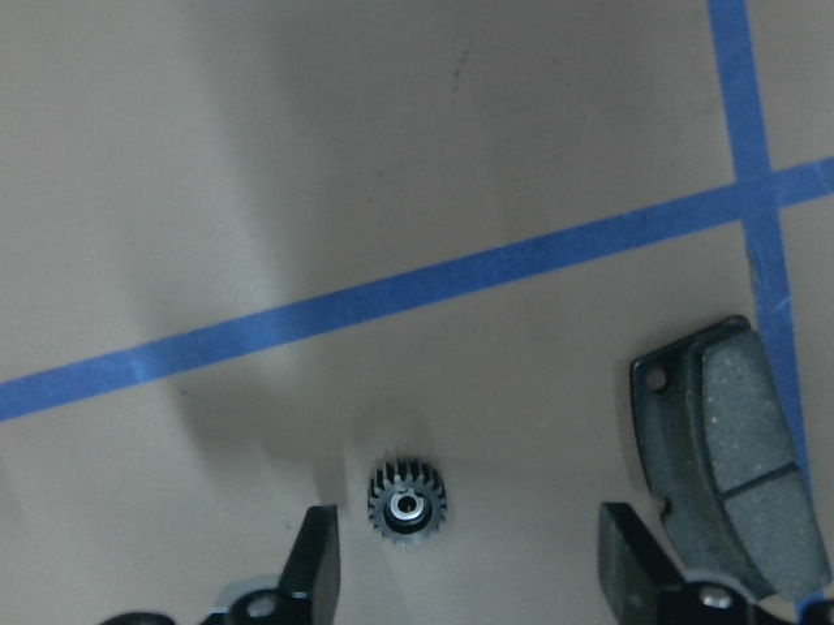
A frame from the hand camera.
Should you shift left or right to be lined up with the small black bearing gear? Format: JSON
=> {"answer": "left"}
